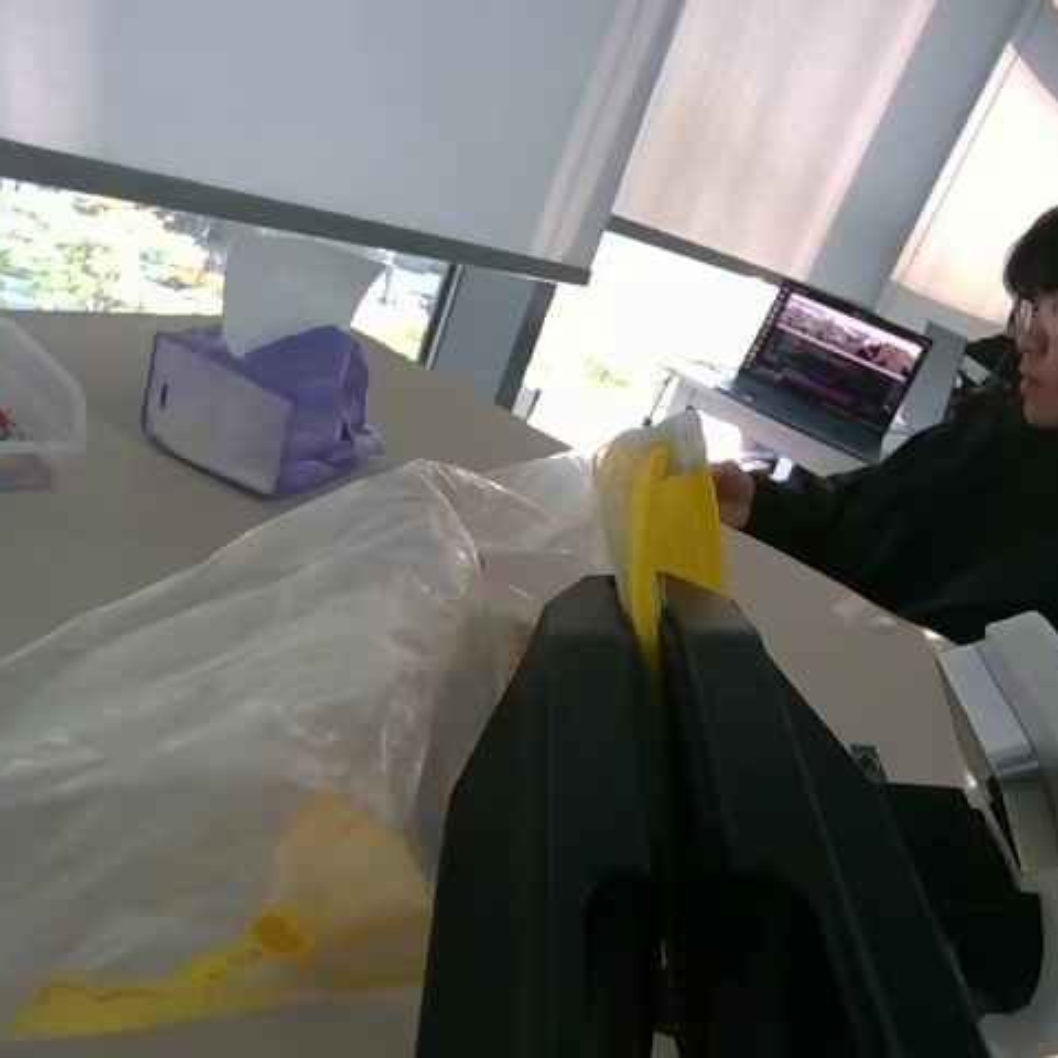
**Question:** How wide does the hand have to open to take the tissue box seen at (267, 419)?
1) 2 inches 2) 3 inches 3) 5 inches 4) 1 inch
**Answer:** 2

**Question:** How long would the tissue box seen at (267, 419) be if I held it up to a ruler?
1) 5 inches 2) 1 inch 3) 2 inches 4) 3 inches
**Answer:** 1

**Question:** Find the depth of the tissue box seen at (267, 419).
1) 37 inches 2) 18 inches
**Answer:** 2

